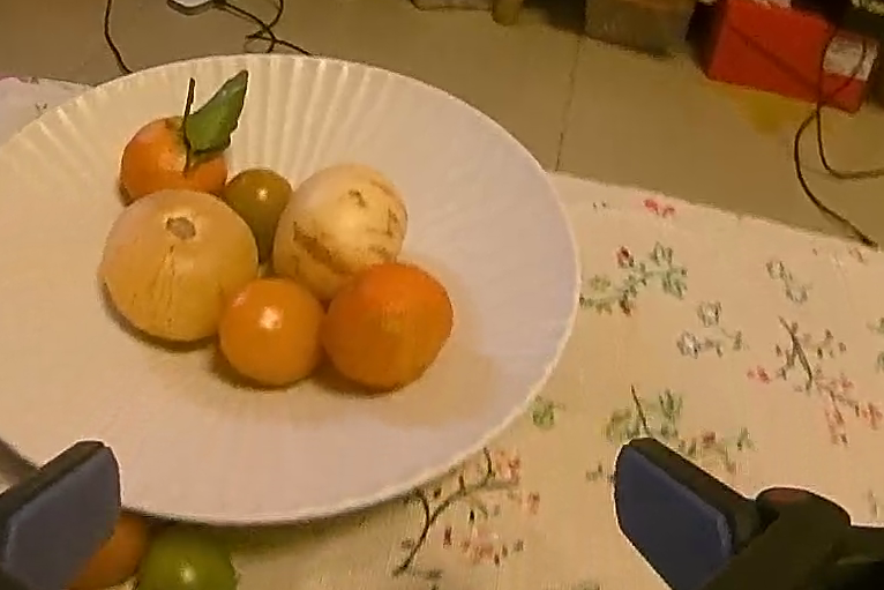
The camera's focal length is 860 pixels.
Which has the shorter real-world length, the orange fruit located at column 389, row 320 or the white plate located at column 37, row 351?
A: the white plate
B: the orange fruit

B

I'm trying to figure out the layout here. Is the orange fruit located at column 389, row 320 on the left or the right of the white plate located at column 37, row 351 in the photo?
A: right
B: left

A

